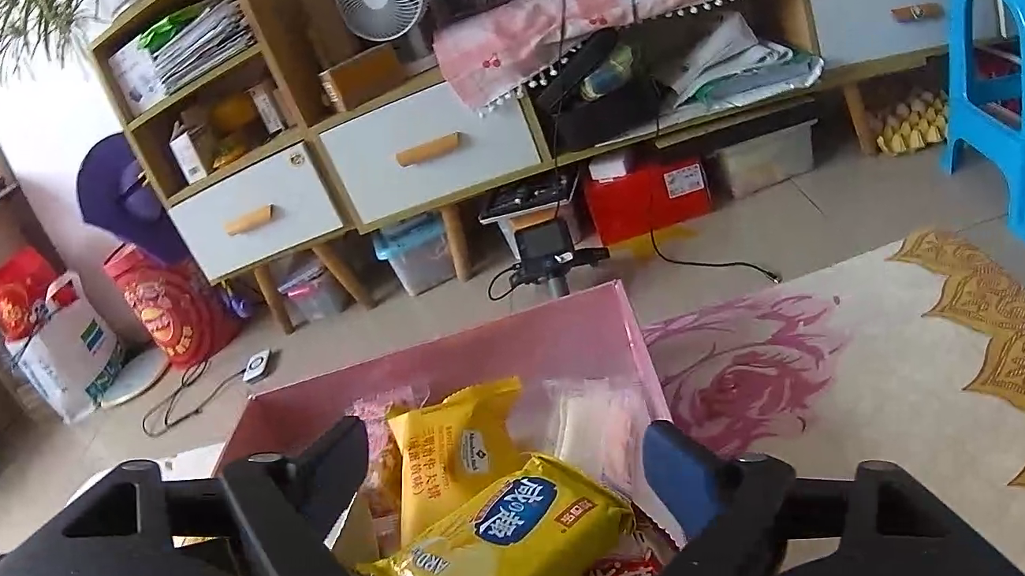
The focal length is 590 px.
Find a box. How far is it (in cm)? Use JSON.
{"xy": [656, 196], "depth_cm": 106.1}
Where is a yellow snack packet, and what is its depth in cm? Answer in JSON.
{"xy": [538, 526], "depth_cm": 18.9}
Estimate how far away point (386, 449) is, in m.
0.294
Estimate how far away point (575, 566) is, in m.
0.180
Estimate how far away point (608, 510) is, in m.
0.189
